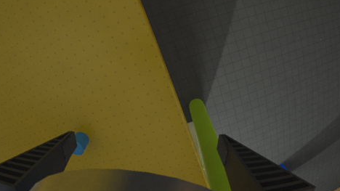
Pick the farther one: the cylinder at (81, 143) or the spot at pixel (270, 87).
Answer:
spot at pixel (270, 87)
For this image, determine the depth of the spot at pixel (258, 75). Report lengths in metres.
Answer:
1.150
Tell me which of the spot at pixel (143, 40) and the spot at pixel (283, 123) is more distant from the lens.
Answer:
spot at pixel (283, 123)
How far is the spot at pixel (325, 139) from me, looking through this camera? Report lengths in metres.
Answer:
1.362
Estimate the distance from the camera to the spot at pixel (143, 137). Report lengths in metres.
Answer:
0.296
